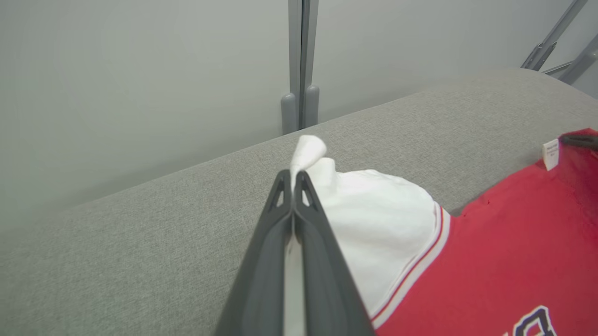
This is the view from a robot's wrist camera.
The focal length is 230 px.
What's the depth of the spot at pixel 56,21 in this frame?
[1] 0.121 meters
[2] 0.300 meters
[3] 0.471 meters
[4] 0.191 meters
2
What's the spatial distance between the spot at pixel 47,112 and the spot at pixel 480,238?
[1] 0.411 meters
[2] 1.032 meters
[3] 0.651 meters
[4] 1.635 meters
3
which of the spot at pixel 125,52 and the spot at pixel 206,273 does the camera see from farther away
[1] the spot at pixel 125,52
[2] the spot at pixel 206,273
1
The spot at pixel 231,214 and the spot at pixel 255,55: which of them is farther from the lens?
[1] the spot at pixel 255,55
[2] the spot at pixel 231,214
1
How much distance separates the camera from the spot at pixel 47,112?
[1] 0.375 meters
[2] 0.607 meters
1
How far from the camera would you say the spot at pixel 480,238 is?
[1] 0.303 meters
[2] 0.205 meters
2
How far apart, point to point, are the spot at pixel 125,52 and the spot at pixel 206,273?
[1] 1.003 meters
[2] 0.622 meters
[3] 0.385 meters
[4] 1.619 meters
3
